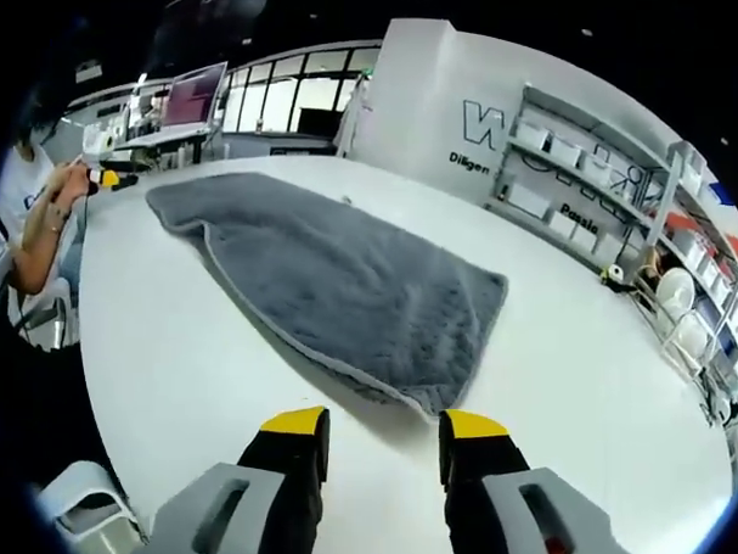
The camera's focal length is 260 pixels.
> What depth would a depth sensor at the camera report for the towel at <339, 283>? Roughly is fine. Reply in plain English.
About 11 inches.
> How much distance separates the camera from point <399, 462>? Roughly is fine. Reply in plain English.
I'd say 5 inches.
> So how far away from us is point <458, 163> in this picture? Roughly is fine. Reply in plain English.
About 96 inches from the camera.
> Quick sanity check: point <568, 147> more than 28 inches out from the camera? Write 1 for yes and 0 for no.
1
